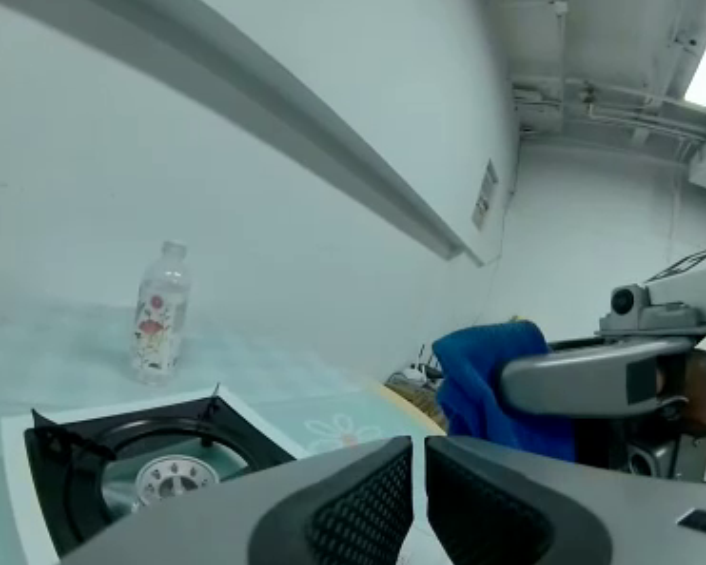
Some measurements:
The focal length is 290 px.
- Let me know the depth of point (575, 286). Tell me briefly.
- Around 218 cm.
- What's the distance to point (539, 149) from the camera position? Tell me briefly.
- It's about 256 cm away.
- Estimate the distance from the camera to point (332, 339). Tell me briefly.
- Estimated at 141 cm.
- Let me know the depth of point (423, 177). Tell me briefly.
- 136 cm from the camera.
- I want to know how far point (484, 156) is from the camera. Tell me briefly.
- It's about 193 cm away.
- Tell me: point (465, 61) or point (478, 200), which is nearer the camera? Tell me briefly.
- It looks like point (465, 61) is nearer.
